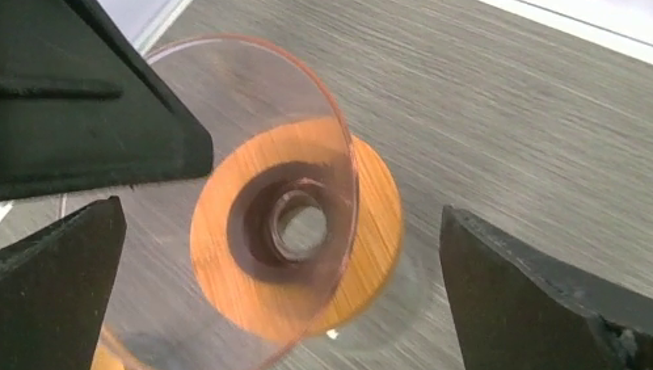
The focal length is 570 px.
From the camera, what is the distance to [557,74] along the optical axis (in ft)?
1.33

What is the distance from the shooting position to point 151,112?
0.14 meters

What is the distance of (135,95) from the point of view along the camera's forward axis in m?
0.14

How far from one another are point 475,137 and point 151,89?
0.30 m

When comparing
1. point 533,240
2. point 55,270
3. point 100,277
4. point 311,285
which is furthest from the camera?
point 533,240

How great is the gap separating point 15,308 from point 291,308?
0.497 feet

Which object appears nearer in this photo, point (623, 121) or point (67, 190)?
point (67, 190)

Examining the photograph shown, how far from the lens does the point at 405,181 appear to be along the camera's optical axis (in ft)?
1.32

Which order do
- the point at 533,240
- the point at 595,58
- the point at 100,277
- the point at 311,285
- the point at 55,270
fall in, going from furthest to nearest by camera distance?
the point at 595,58
the point at 533,240
the point at 311,285
the point at 100,277
the point at 55,270

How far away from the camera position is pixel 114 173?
0.13 m

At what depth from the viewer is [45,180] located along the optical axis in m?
0.12

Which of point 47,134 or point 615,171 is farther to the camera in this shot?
point 615,171

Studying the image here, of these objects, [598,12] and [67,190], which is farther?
[598,12]

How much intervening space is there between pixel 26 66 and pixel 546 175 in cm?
33.4

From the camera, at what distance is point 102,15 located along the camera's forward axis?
130 millimetres

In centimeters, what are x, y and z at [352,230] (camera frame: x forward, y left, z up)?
(22.0, -0.9, -1.7)

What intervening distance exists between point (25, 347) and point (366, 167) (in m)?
0.17

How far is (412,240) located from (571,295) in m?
0.30

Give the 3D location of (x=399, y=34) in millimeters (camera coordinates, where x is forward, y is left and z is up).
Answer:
(454, -58, 121)

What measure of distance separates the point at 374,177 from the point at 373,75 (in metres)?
0.21

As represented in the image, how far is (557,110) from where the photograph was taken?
15.50 inches

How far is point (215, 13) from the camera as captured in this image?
0.52m

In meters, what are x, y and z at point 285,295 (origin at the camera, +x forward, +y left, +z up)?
(0.238, 0.018, -0.046)
